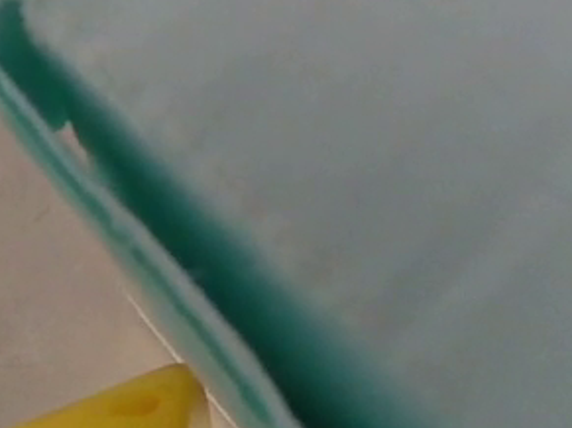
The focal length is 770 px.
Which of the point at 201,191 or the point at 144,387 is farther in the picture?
the point at 201,191

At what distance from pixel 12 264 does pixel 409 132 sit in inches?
2.77

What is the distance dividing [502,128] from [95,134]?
6.3 centimetres

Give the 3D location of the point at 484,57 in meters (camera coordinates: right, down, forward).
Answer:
(0.033, -0.026, 0.126)

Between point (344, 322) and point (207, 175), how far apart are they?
1.12 inches

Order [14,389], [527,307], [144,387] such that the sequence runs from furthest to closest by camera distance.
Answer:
1. [14,389]
2. [527,307]
3. [144,387]

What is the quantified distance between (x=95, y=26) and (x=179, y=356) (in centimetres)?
5.6

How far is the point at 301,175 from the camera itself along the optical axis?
0.11 meters

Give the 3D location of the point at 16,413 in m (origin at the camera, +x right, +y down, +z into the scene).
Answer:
(-0.043, 0.032, 0.128)

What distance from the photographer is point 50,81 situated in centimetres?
12.2

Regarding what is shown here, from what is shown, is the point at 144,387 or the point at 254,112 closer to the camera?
the point at 144,387

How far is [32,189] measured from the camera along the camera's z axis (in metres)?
0.14

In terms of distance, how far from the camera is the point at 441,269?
106mm

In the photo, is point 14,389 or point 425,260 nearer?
point 425,260

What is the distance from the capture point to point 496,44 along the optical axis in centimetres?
12.7

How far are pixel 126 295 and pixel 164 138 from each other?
0.111ft

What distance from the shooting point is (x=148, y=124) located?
0.11 m

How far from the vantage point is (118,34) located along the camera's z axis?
4.80 inches

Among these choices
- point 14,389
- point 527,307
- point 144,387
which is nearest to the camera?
point 144,387

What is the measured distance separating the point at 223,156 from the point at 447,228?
3.4 centimetres

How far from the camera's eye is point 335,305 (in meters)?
0.10

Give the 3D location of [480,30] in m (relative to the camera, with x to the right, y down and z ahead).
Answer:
(0.033, -0.031, 0.128)

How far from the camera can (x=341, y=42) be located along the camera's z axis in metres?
0.12
